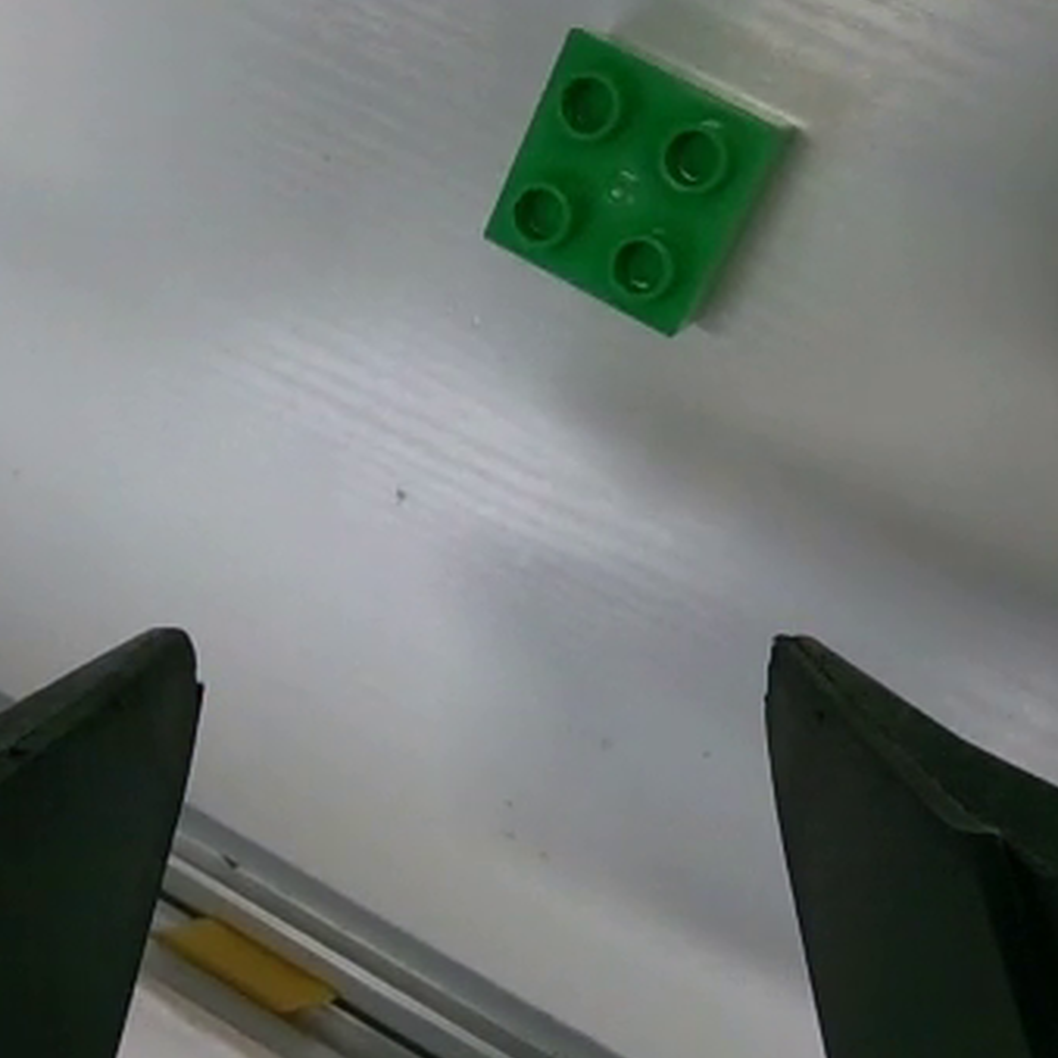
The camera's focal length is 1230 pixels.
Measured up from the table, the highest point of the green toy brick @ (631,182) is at 23 mm.
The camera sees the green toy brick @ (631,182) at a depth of 167 mm.
